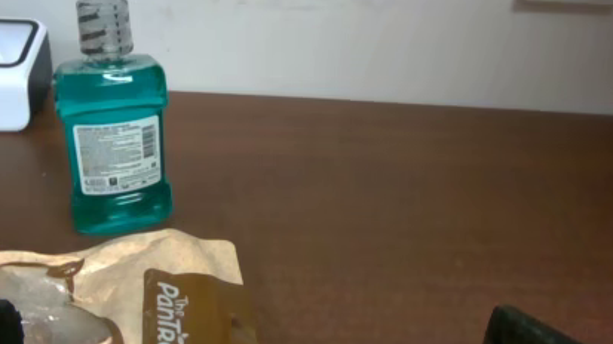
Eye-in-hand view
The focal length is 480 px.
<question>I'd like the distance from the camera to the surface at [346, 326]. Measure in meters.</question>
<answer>0.318 m</answer>
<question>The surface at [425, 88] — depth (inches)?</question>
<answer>25.9 in</answer>
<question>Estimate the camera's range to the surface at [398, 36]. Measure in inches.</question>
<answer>24.2 in</answer>
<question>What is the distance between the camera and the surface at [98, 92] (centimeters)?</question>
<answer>30.0 cm</answer>
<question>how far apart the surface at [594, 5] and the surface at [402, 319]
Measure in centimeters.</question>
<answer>51.3 cm</answer>
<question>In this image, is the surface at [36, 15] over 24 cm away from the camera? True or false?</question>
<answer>true</answer>
